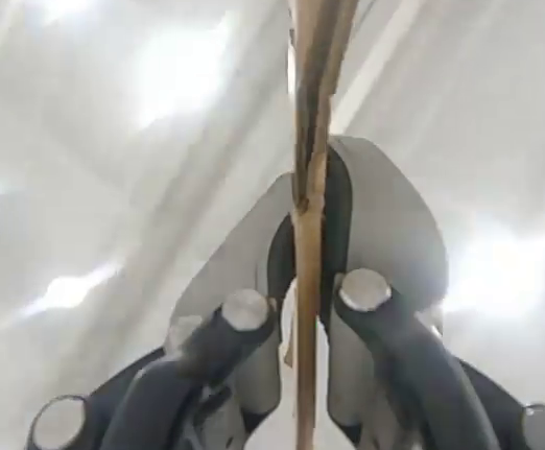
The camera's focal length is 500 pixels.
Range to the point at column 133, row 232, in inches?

217

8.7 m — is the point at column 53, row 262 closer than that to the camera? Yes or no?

Yes

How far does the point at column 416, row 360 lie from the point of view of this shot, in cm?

8

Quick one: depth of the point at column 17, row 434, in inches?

233

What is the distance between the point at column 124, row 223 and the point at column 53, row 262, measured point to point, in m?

0.86

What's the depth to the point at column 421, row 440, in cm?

7

